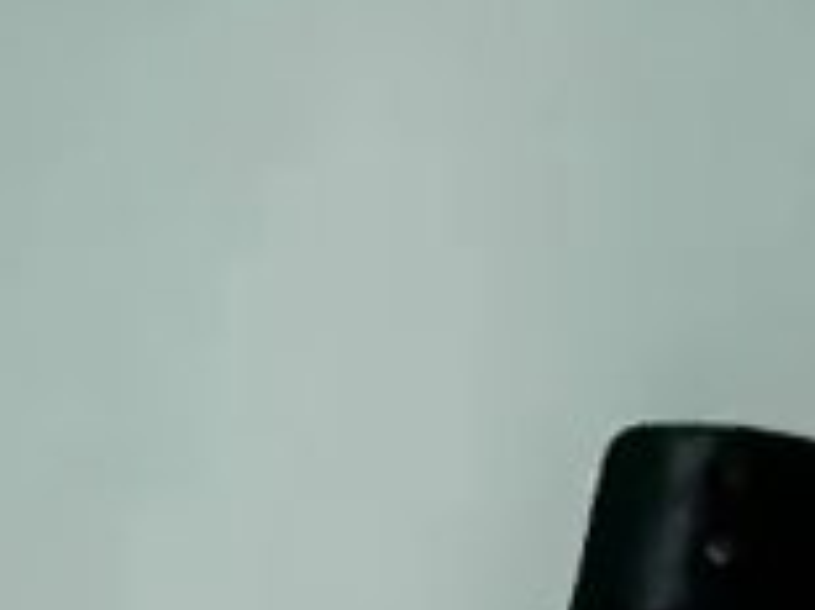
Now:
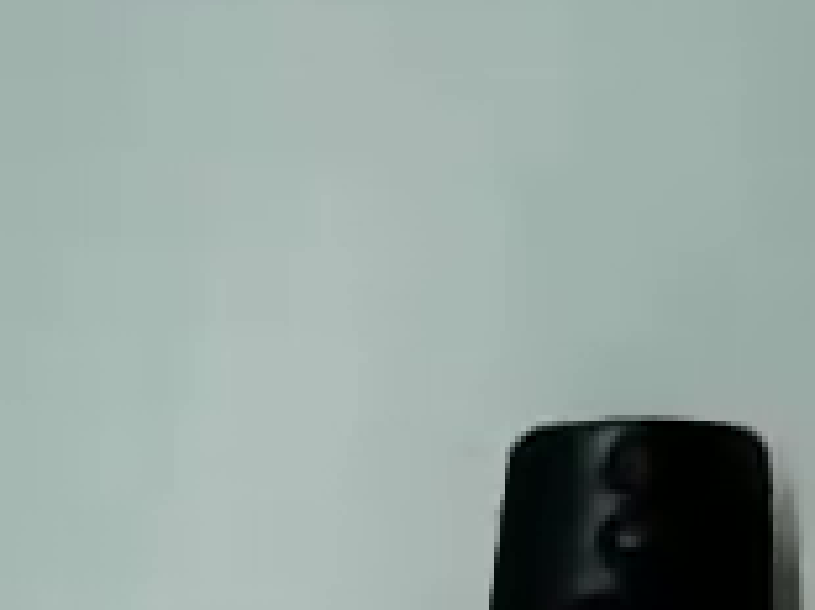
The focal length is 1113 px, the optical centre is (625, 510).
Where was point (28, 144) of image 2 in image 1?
[416, 133]
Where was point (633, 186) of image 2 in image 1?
out of view
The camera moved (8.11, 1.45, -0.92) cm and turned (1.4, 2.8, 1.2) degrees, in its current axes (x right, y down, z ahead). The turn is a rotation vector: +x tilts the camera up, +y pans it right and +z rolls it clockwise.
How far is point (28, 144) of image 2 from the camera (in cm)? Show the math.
Same point in image 1: (416, 133)
Lens distortion: too large to triangulate
Estimated depth ≈ 21.3 cm
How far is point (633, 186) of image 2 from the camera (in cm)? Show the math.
Same point in image 1: out of view, so can't triangulate
Estimated depth ≈ 20.5 cm
